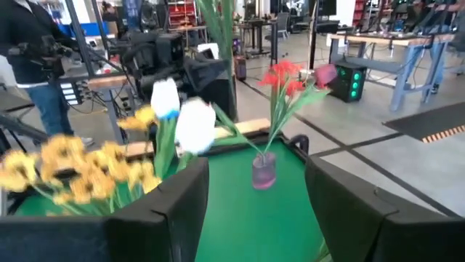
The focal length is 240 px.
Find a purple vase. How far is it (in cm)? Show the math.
Position in the image: (264, 164)
Edges: (252, 171), (275, 171)
Apparent span = 275 − 252 = 23 px
Actual span ≈ 5.4 cm
Depth = focal length × actual span ÷ apparent span = 240 × 5.4 ÷ 23 = 56.3 cm
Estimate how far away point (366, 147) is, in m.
2.21
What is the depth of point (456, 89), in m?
3.31
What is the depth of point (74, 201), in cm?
22.6
